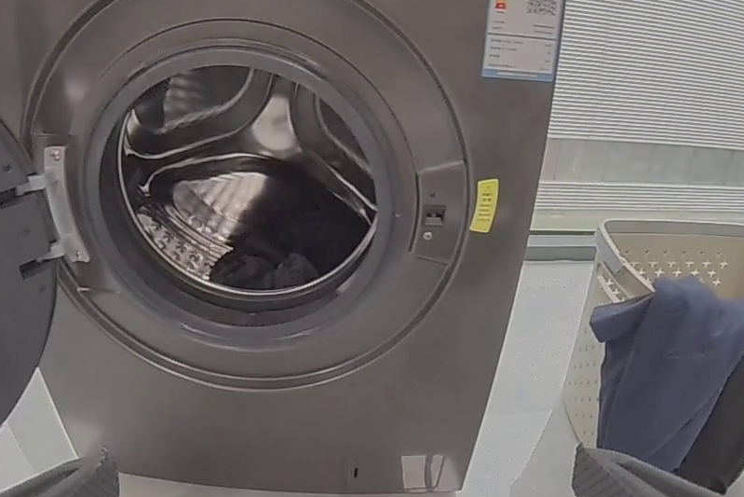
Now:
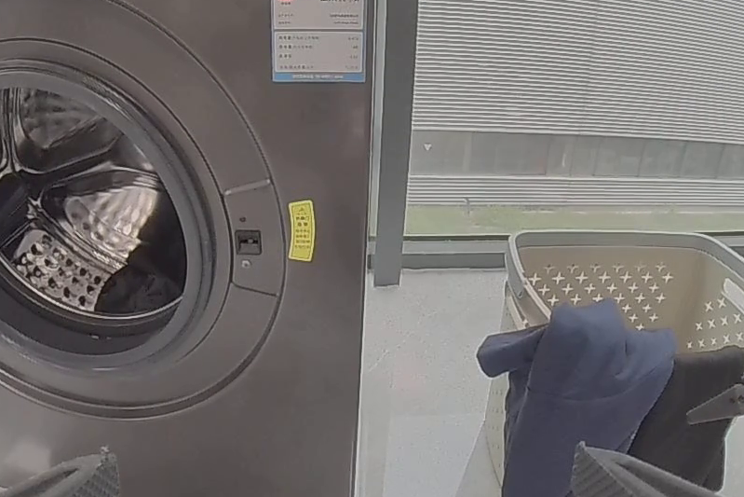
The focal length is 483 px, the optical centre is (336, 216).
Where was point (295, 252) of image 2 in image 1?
[476, 225]
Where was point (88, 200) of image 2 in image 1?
[196, 184]
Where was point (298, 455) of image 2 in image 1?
[433, 418]
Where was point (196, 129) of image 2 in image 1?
[404, 113]
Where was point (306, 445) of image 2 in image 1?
[443, 408]
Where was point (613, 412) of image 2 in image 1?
[708, 366]
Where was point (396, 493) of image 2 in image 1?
[493, 461]
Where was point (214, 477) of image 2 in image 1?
[347, 445]
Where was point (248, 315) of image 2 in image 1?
[419, 283]
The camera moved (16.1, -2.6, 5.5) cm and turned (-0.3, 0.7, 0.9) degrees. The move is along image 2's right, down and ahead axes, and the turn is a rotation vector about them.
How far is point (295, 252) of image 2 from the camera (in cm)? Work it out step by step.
In image 1: (476, 225)
Lens distortion: small
With the camera's turn undone = (476, 225) rotated by (0.3, -0.7, -0.9) degrees = (470, 220)
Disparity in x = 470 - 295 = 175 px
Pixels from centre = 470 - 336 = 134 px
Depth = (focal length * move right - pixels from centre * move ahead) / disparity = (483 * 16.1 - 134 * 5.5) / 175 = (7776.3 - 737) / 175 = 7039.3 / 175 = 40.2 cm
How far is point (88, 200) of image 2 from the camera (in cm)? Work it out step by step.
In image 1: (196, 184)
Lens distortion: too large to triangulate
Estimated depth ≈ 72.0 cm
